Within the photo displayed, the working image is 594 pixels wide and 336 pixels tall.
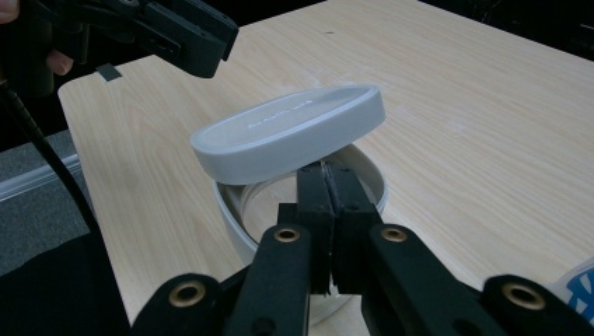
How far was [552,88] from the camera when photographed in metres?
0.361

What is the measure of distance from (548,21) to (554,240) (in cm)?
169.3

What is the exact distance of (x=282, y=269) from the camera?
60mm

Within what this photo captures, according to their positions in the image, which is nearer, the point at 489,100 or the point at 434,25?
the point at 489,100

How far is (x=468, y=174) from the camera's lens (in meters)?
0.276

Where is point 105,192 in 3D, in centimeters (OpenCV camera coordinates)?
(-17.1, 2.1, 27.2)

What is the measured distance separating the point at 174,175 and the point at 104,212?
0.064 m

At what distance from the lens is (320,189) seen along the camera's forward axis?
8.8 cm

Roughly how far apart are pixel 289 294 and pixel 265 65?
0.398 m

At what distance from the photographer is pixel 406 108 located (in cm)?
34.2

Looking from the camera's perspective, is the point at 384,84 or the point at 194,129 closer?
the point at 194,129

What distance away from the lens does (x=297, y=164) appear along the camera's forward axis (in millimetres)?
99

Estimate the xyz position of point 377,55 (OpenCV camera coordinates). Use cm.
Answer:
(11.4, -15.8, 42.3)

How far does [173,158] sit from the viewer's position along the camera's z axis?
298mm

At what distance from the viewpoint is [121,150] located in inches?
12.14

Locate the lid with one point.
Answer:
[290, 130]

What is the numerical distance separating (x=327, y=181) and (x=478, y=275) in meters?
0.185

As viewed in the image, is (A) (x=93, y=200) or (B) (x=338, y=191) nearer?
(B) (x=338, y=191)
